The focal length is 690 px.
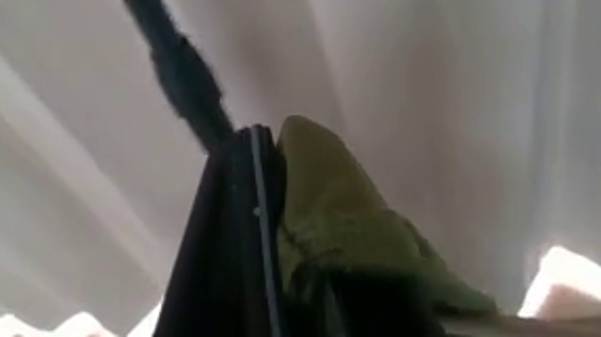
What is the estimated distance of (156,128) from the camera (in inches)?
30.40

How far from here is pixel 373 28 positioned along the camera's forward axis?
70.2 cm

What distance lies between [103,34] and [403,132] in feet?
1.210

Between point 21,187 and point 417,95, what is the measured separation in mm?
528

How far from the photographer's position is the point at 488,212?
92.6 cm

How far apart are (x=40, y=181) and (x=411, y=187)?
0.496 m

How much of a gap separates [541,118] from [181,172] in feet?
1.376

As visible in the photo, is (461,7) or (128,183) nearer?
(461,7)

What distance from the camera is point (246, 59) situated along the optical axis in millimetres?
659

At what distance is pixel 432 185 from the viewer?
35.84 inches

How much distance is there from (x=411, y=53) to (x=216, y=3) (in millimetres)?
220

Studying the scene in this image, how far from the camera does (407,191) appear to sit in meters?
0.923

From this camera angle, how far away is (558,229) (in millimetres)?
1037

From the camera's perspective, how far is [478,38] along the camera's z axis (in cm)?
67.6

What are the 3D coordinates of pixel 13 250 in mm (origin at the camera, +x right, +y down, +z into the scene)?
(-441, 124, 1010)

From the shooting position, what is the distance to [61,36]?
62.9cm

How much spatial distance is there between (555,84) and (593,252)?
402 mm

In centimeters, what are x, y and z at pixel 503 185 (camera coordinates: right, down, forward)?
(24.5, 2.0, 87.6)

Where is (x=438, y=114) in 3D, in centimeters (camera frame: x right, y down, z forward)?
(14.8, -6.1, 77.7)

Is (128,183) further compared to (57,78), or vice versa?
(128,183)
